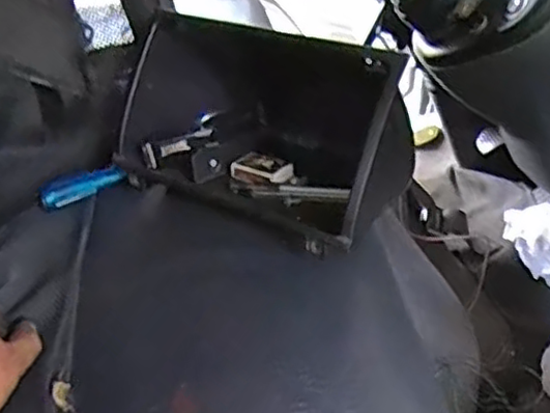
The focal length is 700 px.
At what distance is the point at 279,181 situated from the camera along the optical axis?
27.46 inches

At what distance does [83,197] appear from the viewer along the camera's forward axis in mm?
742

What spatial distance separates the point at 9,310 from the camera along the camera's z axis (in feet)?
2.004

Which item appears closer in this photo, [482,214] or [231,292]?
[231,292]

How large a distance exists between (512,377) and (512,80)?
39.8 centimetres

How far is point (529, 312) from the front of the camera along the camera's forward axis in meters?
1.073

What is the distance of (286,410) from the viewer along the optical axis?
0.497 m

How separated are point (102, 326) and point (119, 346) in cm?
3.1

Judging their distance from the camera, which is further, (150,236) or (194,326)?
(150,236)

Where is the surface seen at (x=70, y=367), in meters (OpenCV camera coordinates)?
(-0.164, 0.129, 0.569)

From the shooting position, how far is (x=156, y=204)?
0.719 metres

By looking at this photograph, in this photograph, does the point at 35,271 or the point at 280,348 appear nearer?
the point at 280,348

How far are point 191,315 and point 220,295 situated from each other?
32mm

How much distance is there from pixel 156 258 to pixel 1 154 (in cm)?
21.0

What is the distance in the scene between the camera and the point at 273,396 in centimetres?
50.9

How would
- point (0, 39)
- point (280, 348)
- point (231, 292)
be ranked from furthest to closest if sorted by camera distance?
point (0, 39)
point (231, 292)
point (280, 348)

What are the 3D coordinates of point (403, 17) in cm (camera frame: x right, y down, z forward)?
(17.3, -25.5, 93.7)

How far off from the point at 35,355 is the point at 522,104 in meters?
0.710

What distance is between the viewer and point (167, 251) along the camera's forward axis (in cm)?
66.9

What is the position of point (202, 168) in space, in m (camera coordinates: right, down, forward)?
(-0.073, -0.038, 0.712)

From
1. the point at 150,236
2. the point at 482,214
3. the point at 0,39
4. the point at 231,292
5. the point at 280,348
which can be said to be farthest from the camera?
the point at 482,214

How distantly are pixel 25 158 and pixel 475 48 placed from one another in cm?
55.6

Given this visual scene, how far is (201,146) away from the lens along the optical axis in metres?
0.733
